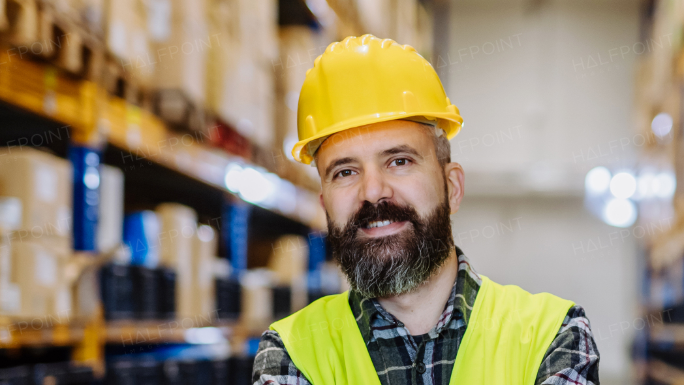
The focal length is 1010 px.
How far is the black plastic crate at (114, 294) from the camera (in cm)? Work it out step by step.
Edge pixels: (115, 262), (117, 319)
Physical size ≈ 23.6 cm
Apparent size = sqrt((117 - 115)^2 + (319 - 262)^2) = 57 px
Distance = focal length * physical size / apparent size = 1010 * 23.6 / 57 = 418.2 cm
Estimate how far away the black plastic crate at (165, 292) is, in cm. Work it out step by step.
Edge pixels: (165, 266), (167, 319)
Physical size ≈ 24.9 cm
Apparent size = sqrt((167 - 165)^2 + (319 - 266)^2) = 53 px
Distance = focal length * physical size / apparent size = 1010 * 24.9 / 53 = 474.5 cm
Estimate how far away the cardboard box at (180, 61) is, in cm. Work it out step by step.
Edge pixels: (194, 20), (194, 103)
Physical size ≈ 38.1 cm
Apparent size = 103 - 20 = 83 px
Distance = focal length * physical size / apparent size = 1010 * 38.1 / 83 = 463.6 cm
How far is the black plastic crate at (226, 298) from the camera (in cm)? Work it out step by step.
Edge pixels: (228, 277), (228, 320)
Physical size ≈ 24.7 cm
Apparent size = 320 - 277 = 43 px
Distance = focal length * physical size / apparent size = 1010 * 24.7 / 43 = 580.2 cm
